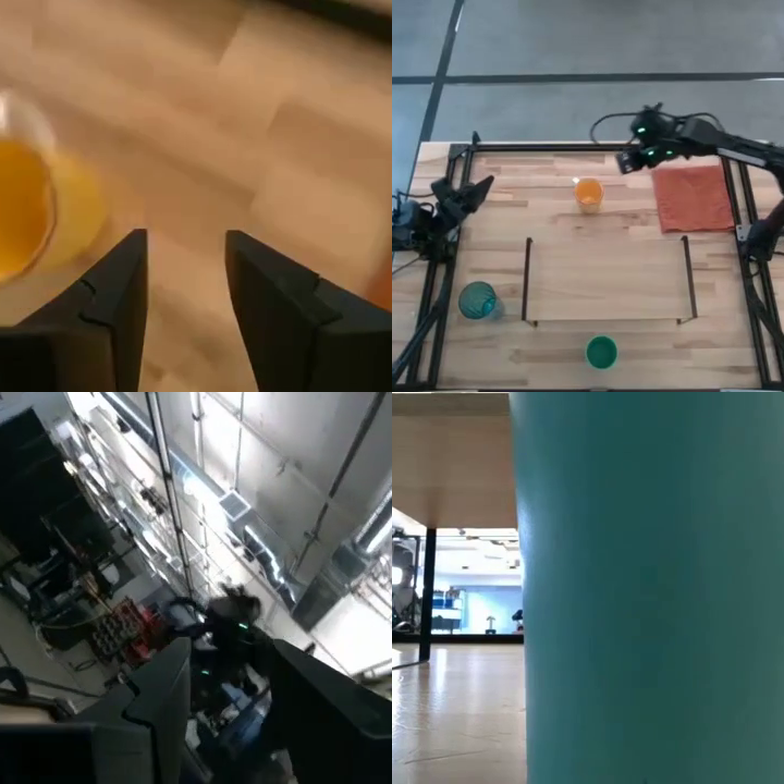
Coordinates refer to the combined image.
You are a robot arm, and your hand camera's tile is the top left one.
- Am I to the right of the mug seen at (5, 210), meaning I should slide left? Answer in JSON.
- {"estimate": true}
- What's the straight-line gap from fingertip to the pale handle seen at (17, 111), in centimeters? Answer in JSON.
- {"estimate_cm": 27.3}
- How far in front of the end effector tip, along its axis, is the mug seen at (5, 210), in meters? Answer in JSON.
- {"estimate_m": 0.101}
